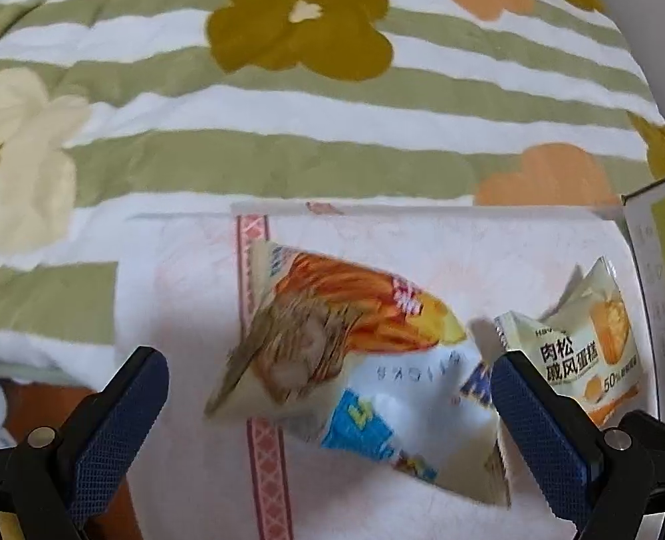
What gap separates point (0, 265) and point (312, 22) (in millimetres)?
480

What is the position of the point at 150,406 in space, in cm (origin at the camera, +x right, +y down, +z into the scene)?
(-4.9, 3.8, 10.0)

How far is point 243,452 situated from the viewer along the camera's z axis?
0.186 meters

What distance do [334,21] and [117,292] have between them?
0.481m

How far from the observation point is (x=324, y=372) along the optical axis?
0.134 meters

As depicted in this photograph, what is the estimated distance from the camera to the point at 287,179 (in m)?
0.396

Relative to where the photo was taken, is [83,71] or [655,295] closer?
[655,295]

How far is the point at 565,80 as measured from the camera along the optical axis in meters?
0.611

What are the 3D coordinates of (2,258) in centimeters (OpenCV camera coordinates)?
(-31.8, -0.4, 30.2)

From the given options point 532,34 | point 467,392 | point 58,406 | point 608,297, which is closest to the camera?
point 467,392

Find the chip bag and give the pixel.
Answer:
(352,358)

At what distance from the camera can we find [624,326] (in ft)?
0.666

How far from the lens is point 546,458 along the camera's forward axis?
78 millimetres

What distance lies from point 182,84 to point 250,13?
0.153 m

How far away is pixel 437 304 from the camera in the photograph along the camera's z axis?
149mm

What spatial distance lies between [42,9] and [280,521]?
65.3 cm

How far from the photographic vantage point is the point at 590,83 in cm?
62.7

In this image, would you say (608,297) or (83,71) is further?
(83,71)
